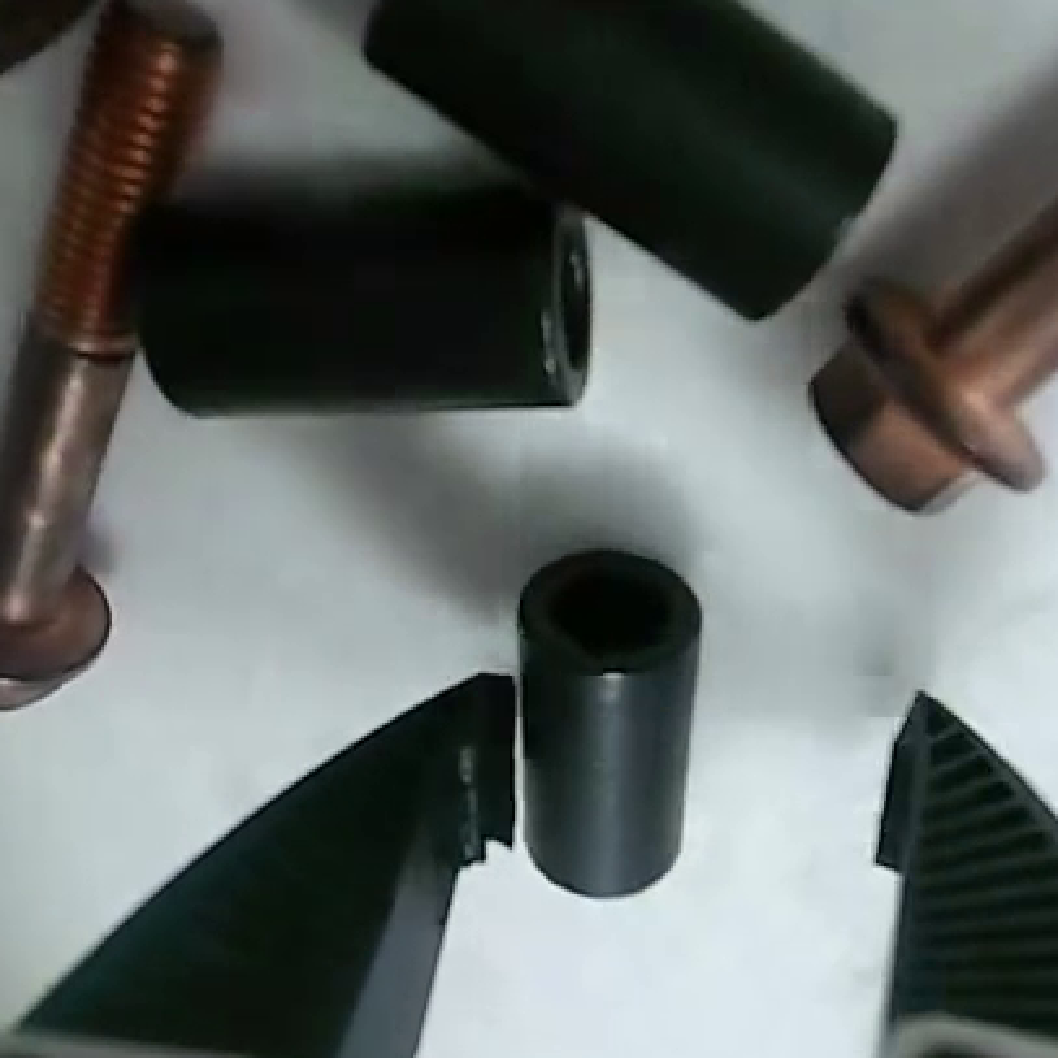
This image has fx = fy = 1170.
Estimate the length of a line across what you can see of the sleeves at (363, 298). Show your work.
True span ≈ 2.0 cm
Edges: (360, 179), (366, 413)
Apparent span = √((366 − 360)² + (413 − 179)²) = 234 px
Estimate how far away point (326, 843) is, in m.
0.102
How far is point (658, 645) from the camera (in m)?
0.113
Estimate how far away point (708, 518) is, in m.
0.114
